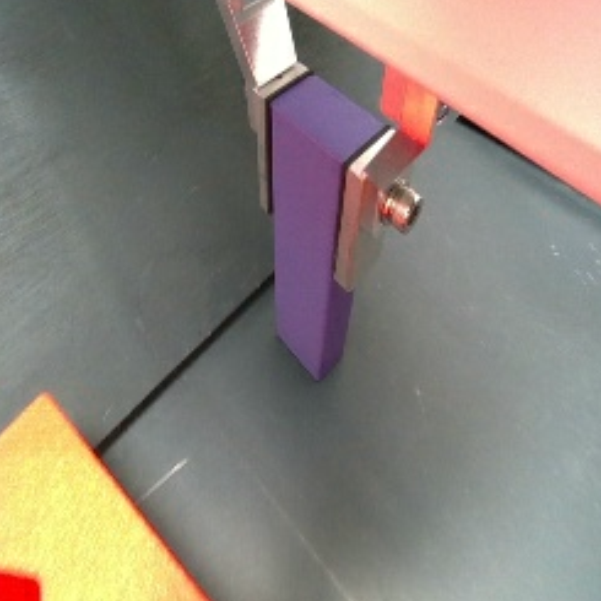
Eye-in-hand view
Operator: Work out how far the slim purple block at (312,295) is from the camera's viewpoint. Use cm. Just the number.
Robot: 15.6
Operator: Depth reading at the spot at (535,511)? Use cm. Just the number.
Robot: 16.3
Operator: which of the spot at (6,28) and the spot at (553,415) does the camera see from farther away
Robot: spot at (553,415)
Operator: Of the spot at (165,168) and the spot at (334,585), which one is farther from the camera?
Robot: spot at (165,168)
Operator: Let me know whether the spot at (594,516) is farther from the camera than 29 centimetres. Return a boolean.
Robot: false
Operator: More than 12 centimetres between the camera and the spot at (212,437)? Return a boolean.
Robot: true
